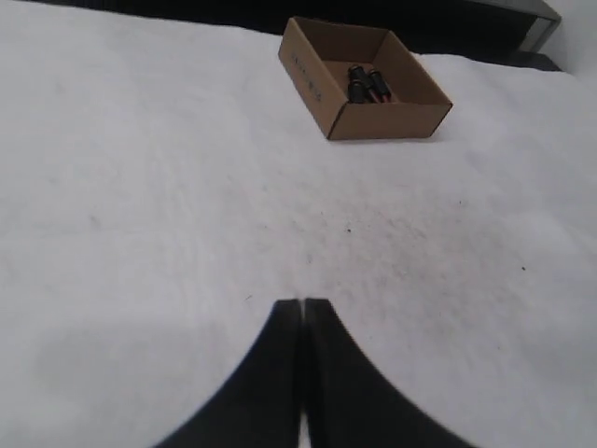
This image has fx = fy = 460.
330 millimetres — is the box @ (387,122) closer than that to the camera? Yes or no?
No.
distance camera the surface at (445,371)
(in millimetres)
The estimated depth of the surface at (445,371) from the camera is 334 millimetres.
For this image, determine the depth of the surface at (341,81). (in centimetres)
The range from the camera to the surface at (341,81) is 56.8 centimetres.
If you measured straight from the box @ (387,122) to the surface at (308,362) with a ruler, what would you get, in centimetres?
Measured point to point, the box @ (387,122) and the surface at (308,362) are 41.5 centimetres apart.
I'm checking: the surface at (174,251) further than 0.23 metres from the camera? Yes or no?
Yes.
